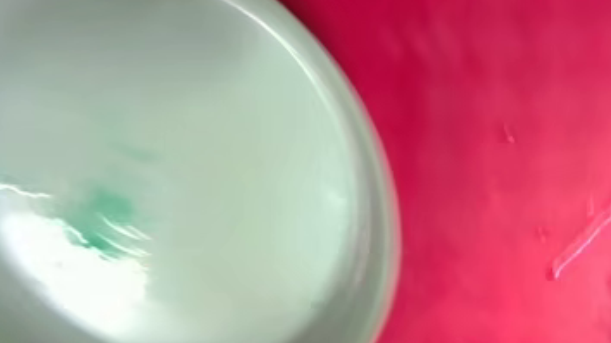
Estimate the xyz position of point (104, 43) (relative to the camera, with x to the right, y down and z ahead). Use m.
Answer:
(-0.065, -0.042, 0.190)

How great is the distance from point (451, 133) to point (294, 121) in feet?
0.166

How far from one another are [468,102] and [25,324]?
0.198 m

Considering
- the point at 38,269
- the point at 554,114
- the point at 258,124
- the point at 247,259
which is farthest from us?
the point at 38,269

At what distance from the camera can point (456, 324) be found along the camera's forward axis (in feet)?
0.651

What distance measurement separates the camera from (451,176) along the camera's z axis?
17.9 centimetres

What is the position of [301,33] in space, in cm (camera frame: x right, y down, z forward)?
(-0.1, -4.2, 17.1)

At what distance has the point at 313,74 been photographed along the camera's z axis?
0.175m

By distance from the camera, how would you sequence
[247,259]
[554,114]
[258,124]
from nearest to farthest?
[554,114] < [258,124] < [247,259]

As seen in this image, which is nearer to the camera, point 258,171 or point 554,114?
point 554,114

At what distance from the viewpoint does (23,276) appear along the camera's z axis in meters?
0.236

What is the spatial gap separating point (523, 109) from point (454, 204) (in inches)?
1.51

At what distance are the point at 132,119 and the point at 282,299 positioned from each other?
84mm

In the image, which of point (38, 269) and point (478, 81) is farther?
point (38, 269)

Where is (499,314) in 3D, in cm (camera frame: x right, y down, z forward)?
(6.9, 5.1, 19.3)

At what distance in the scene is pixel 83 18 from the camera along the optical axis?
0.188m

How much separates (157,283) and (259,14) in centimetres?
11.3

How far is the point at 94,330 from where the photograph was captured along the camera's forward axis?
0.239 m

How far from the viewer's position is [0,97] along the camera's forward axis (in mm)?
207

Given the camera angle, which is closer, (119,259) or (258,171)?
(258,171)

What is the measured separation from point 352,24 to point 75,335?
0.173 meters

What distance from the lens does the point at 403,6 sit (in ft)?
0.538

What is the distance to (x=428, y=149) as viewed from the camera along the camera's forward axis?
0.178 metres
